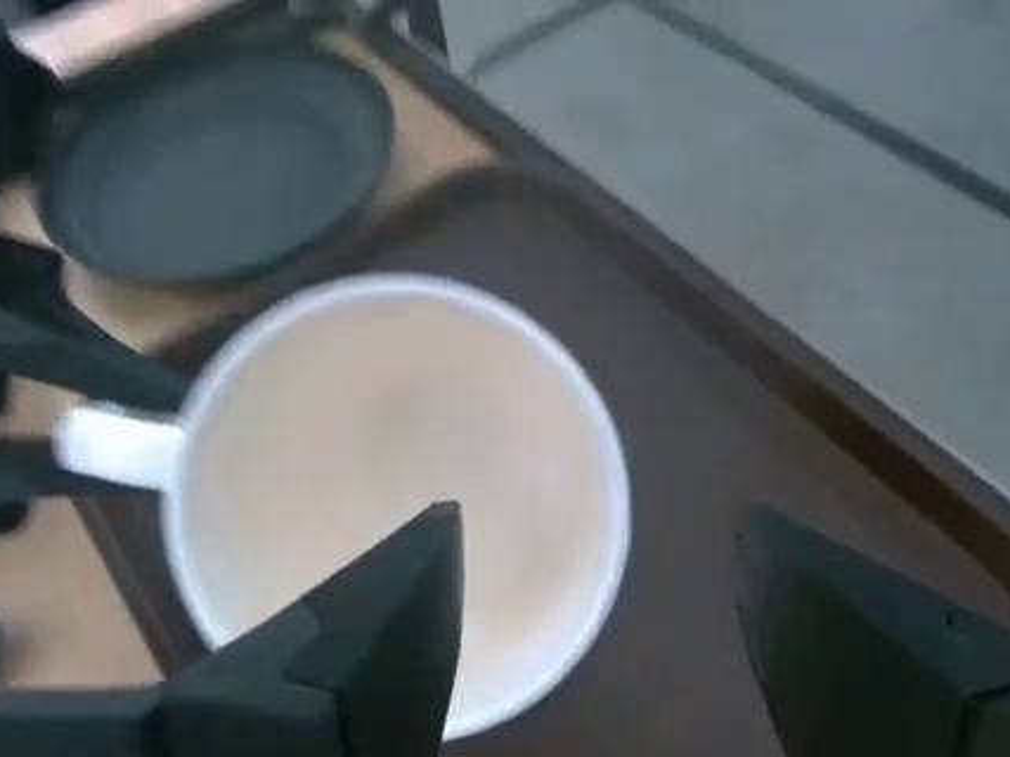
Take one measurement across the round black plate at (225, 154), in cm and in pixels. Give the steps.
Real size ≈ 24.1 cm
Edges: (40, 184), (388, 150)
Apparent size = √((388 − 40)² + (184 − 150)²) = 350 px
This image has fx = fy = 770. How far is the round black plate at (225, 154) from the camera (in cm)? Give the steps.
Depth = focal length × real size / apparent size = 770 × 24.1 / 350 = 53.0 cm
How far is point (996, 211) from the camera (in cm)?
161.4
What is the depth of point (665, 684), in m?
0.35
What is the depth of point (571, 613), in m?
0.15
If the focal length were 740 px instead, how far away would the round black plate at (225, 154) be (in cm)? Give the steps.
Depth = focal length × real size / apparent size = 740 × 24.1 / 350 = 51.0 cm
